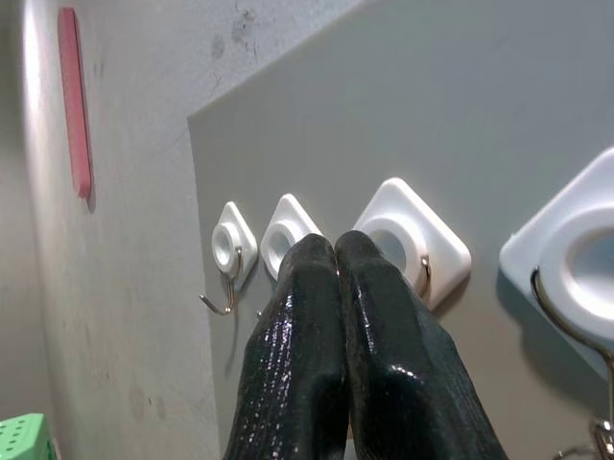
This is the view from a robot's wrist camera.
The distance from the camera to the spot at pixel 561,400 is 9.4 centimeters.
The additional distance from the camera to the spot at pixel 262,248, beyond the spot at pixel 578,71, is 10.2 centimeters.
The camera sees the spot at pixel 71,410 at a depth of 88.9 centimeters.
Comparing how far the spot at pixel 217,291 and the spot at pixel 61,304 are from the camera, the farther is the spot at pixel 61,304.
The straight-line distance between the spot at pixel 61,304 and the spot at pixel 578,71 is 103.8 centimeters.
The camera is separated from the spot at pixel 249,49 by 20.2 centimeters.
